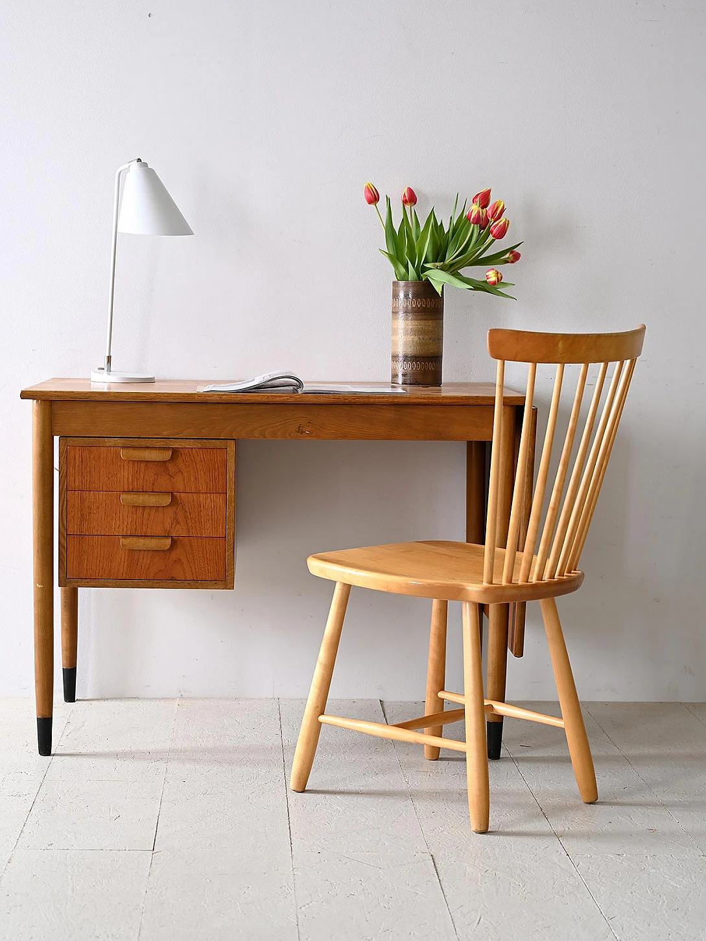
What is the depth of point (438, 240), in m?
2.396
